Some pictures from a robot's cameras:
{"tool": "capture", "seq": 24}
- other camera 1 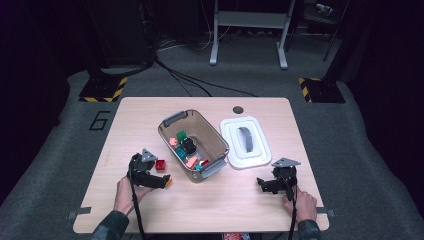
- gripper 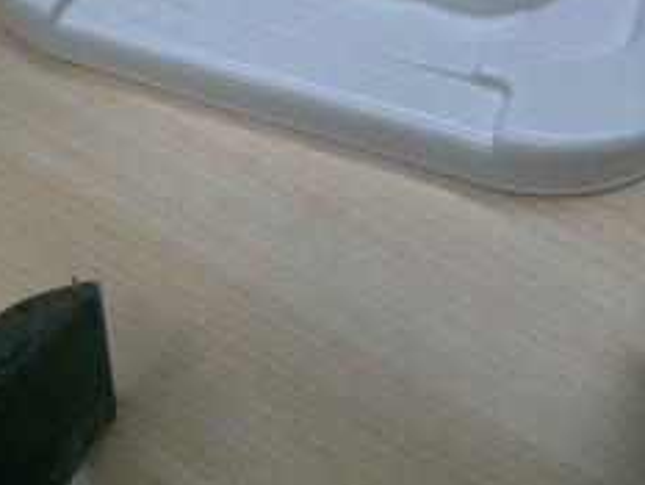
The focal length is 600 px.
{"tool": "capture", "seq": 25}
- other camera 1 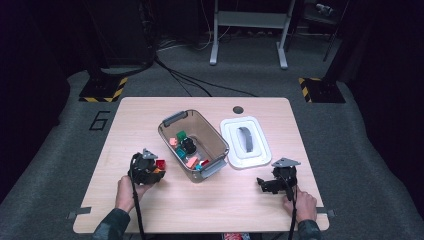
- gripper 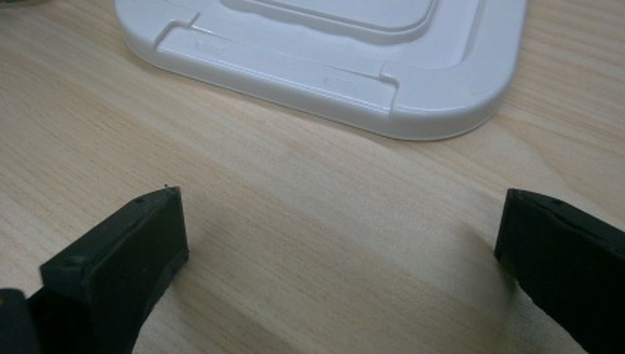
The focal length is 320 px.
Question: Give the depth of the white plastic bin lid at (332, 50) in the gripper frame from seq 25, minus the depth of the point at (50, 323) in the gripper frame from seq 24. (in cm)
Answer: 5.7 cm.

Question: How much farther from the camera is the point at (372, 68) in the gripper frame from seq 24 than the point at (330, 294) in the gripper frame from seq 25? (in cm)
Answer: 2.6 cm.

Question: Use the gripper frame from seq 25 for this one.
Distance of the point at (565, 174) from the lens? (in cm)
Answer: 10.8 cm.

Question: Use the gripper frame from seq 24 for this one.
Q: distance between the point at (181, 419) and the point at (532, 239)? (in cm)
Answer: 6.9 cm.

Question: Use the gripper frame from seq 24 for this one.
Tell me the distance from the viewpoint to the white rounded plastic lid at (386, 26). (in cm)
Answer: 12.8 cm.

